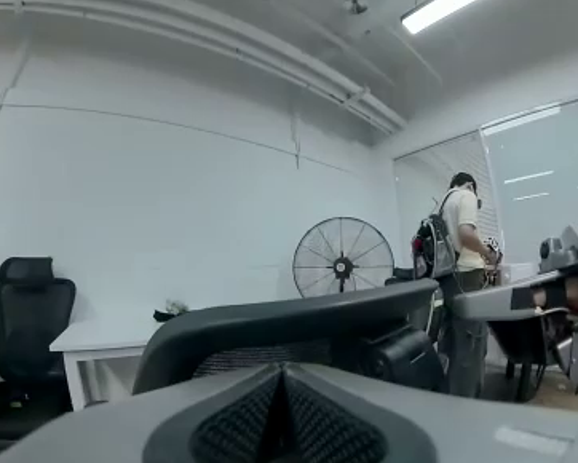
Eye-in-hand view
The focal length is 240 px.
> What distance is the spot at pixel (x=235, y=227) from the camera at in m? No need to be exact. Answer in a sentence.
The z-distance from the camera to the spot at pixel (x=235, y=227) is 1.8 meters.
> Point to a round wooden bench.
I can't see the round wooden bench here.
> Tell me how far into the scene the spot at pixel (x=355, y=208) sits, measured from the camera. In m, please. No need to be exact. Answer in a sentence.
The distance from the camera to the spot at pixel (x=355, y=208) comes out to 2.7 meters.
> Where in the image can you see any backrest?
(x=289, y=321)
